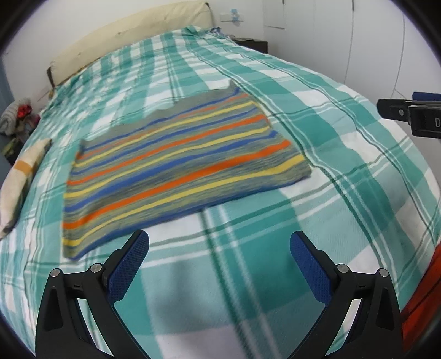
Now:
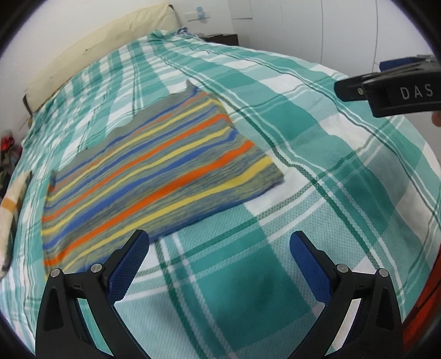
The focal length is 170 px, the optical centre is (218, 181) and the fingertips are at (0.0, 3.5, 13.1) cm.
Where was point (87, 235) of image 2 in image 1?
[123, 200]
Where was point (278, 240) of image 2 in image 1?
[305, 219]
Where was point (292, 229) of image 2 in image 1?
[315, 214]
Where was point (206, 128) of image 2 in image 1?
[250, 124]
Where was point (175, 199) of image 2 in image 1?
[222, 177]
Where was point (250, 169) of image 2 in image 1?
[287, 162]
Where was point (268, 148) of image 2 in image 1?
[300, 149]
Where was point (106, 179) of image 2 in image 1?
[150, 153]
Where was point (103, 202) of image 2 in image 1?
[146, 172]
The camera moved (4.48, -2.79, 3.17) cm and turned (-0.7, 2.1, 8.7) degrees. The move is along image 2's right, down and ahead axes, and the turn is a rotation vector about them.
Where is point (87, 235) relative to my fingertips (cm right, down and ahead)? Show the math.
In image 1: (123, 200)
Lens distortion: too large to triangulate
Depth ≈ 16.3 cm
Right of the camera ≈ -17.1 cm
Down from the camera ≈ 6.9 cm
From the fingertips = (right, down, depth) - fingertips = (-17.1, 6.9, 16.3) - (0.0, 3.5, 13.1) = (-17.1, 3.4, 3.2) cm
Between the fingers? no
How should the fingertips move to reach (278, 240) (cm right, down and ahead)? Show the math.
In image 1: (305, 219)
Lens distortion: large, but it has little effect on this depth
Corrected for the turn = (305, 219) rotated by (0.7, -2.1, -8.7) degrees = (302, 203)
Parallax in y = 203 - 240 = -37 px
Pixels from centre = 203 - 181 = 22 px
Depth = (focal length · move down - pixels from centre · move ahead) / parallax = (170 · (-2.79) - 22 · 3.17) / (-37) = (-474.3 - 69.74) / (-37) = -544.04 / (-37) = 14.7 cm
Right of the camera ≈ 5.7 cm
Down from the camera ≈ 5.5 cm
From the fingertips = (right, down, depth) - fingertips = (5.7, 5.5, 14.7) - (0.0, 3.5, 13.1) = (5.7, 2.0, 1.6) cm
Between the fingers? no
